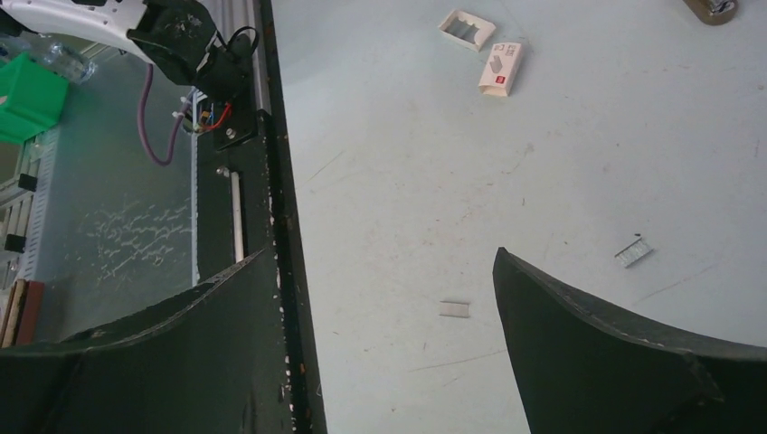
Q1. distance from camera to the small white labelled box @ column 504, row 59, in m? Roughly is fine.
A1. 0.41

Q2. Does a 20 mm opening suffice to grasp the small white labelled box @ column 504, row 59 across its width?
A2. Nope

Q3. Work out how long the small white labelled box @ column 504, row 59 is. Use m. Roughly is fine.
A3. 0.06

